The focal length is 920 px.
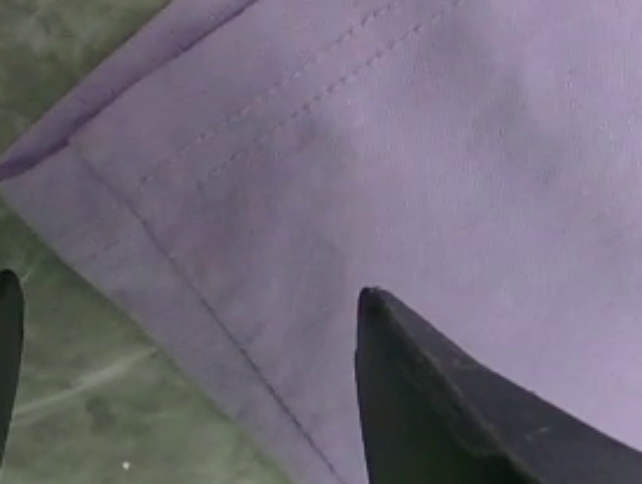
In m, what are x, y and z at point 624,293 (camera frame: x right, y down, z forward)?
(0.062, 0.010, 0.196)

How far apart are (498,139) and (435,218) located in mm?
18

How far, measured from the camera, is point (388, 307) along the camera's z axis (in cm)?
13.6

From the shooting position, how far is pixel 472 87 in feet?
0.52

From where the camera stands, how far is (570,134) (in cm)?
17.1

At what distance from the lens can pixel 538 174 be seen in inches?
6.81

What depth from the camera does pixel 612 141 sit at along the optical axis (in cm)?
17.5

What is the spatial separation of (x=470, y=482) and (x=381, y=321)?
0.05m

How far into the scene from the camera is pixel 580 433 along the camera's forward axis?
0.306 feet

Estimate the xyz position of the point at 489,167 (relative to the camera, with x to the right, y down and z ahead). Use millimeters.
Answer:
(30, -14, 169)

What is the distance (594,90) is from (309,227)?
0.06 metres

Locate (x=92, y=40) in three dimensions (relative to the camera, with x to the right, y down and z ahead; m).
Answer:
(-0.034, -0.030, 0.133)

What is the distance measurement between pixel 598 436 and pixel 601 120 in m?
0.09

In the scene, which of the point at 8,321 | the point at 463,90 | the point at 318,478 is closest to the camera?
the point at 8,321

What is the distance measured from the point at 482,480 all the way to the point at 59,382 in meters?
0.10

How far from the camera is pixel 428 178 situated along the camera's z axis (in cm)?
16.5

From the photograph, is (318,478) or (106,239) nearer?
(106,239)

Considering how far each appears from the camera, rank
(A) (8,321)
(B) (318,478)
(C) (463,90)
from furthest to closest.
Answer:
(B) (318,478), (C) (463,90), (A) (8,321)

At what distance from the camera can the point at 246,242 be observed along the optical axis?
15.9cm

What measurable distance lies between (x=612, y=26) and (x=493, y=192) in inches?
1.39

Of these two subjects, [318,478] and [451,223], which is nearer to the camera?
[451,223]

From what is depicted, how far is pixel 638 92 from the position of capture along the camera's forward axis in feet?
0.56

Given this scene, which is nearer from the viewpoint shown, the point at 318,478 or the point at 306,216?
the point at 306,216
